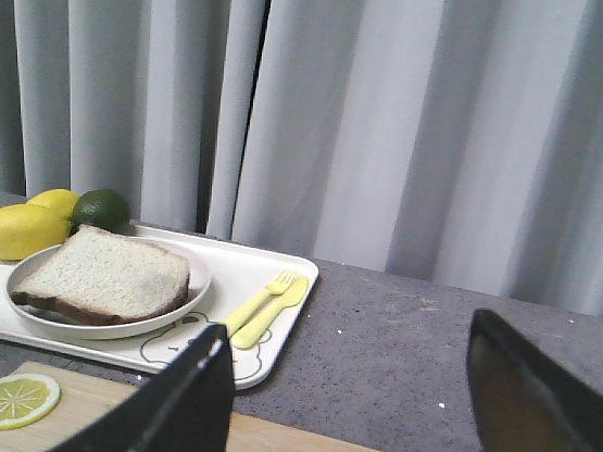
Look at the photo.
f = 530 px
the lemon slice at pixel [29, 396] in-plane gripper correction: left by 9 inches and down by 8 inches
the wooden cutting board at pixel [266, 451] in-plane gripper correction: left by 2 inches and down by 9 inches
left or right from the jaws to the round white plate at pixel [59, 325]: left
remaining TCP advance to the wooden cutting board: 8 inches
